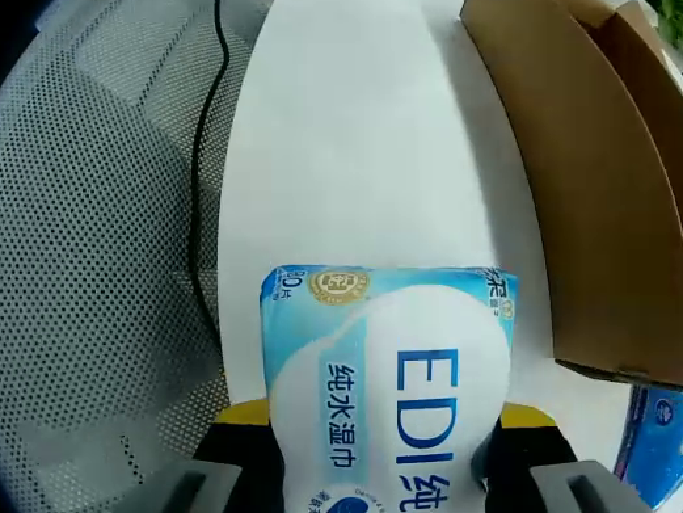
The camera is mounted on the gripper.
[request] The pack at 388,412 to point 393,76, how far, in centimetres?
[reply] 18.6 centimetres
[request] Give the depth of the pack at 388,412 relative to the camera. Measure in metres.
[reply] 0.067 metres
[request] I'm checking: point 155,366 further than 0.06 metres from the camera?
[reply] Yes
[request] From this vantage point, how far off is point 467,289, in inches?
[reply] 3.1 inches
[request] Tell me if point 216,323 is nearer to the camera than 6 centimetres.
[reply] No
